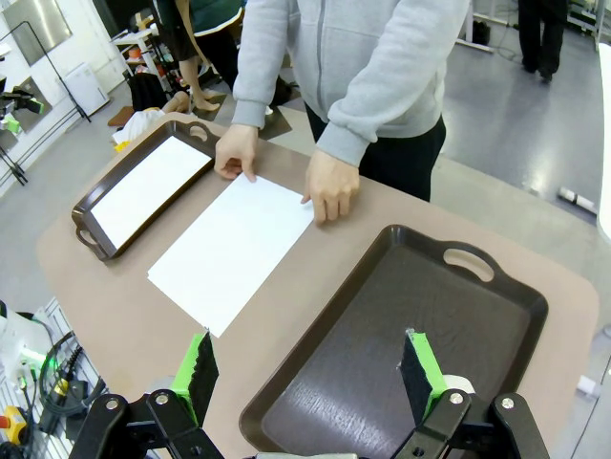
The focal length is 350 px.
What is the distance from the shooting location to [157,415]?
0.269 feet

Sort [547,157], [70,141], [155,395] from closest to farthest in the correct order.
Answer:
[155,395] < [547,157] < [70,141]

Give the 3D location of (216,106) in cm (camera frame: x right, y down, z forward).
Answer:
(-72.4, -104.1, 249.8)

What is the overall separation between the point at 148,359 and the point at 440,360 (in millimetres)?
458

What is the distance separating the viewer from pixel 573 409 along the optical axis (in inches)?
36.94

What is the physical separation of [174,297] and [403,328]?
1.270 ft

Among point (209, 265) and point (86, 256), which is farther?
point (86, 256)

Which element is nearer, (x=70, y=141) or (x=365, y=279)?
(x=365, y=279)

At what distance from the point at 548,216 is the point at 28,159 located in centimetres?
487.0

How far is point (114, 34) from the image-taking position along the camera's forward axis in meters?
3.092

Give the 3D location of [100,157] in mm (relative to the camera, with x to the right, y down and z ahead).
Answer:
(-1864, -737, 2634)

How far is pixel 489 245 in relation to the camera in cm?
50.8

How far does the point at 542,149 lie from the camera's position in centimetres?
175.2

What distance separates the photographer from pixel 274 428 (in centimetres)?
41.1

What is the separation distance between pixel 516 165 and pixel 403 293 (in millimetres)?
1698

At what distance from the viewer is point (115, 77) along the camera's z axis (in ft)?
11.471

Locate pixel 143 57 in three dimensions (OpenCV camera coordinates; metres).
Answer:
(-1.485, -1.633, 2.545)

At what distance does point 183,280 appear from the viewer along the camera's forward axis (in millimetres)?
588

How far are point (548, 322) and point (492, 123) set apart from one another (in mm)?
1960

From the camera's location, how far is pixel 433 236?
1.769 feet

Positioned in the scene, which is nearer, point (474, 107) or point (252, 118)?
point (252, 118)

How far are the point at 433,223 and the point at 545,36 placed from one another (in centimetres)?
248.2

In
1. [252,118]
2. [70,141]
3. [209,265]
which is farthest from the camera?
[70,141]
